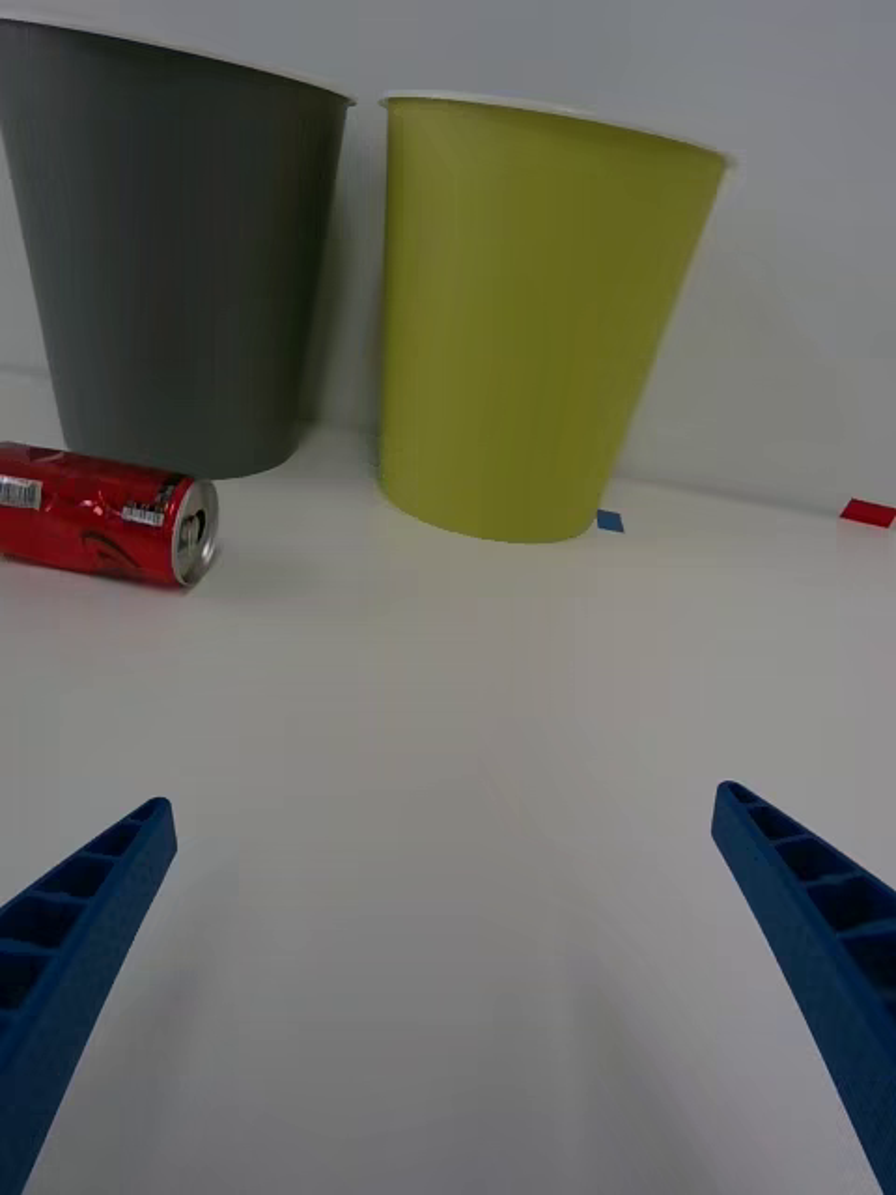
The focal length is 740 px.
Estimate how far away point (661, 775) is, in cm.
29.1
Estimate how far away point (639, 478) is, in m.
0.63
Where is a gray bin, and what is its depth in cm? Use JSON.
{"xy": [176, 247], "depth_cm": 39.5}
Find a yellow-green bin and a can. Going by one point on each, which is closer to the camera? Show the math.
Yellow-green bin: pixel (527, 292), depth ≈ 38.3 cm
Can: pixel (51, 508), depth ≈ 32.7 cm
Comparison: 32.7 < 38.3
Closer to the camera: can
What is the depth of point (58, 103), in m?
0.36
